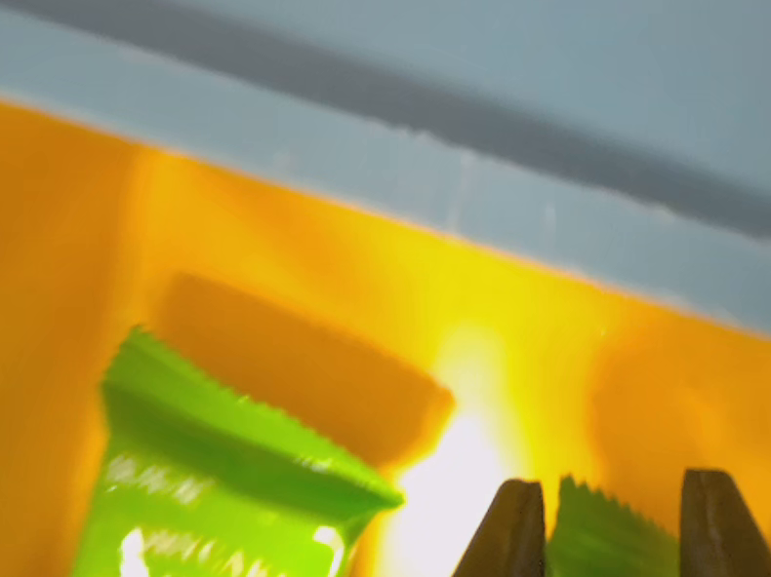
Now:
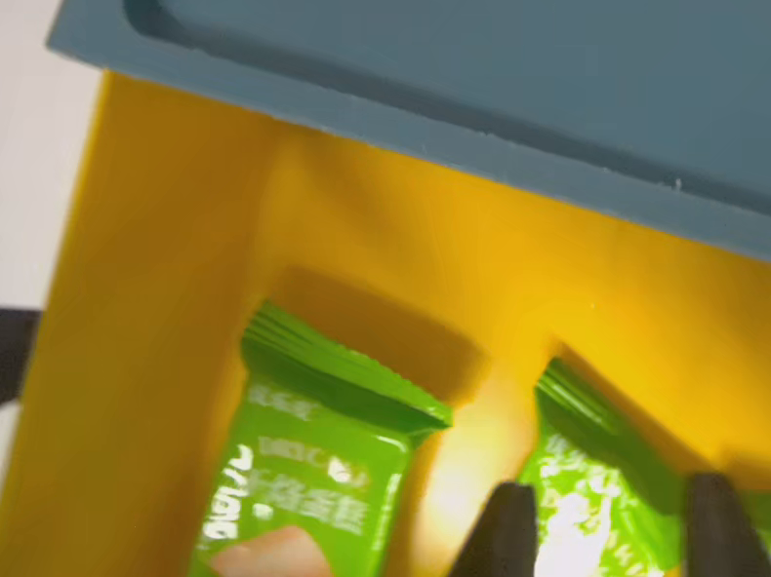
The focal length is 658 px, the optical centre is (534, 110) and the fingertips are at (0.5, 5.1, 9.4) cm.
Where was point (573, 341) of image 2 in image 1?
[573, 376]
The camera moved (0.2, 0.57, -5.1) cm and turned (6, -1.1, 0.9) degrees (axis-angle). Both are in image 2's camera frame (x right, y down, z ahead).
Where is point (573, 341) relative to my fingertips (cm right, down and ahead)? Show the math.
Same point in image 1: (573, 376)
Lens distortion: small
With the camera's turn undone = (573, 376) rotated by (-6, 1.1, -0.9) degrees = (593, 460)
Shift in y = 460 - 341 = 119 px
Pixels from centre = 460 - 110 = 350 px
Depth = (focal length * move down - pixels from centre * move ahead) / shift = (658 * 0.57 - 350 * (-5.1)) / 119 = (375.06 - (-1785)) / 119 = 2160.06 / 119 = 18.2 cm
Right of the camera: about 1.1 cm
Down from the camera: about 6.0 cm
Offset = (right, down, depth) - fingertips = (1.1, 6.0, 18.2) - (0.5, 5.1, 9.4) = (0.6, 0.9, 8.8) cm
Between the fingers? no
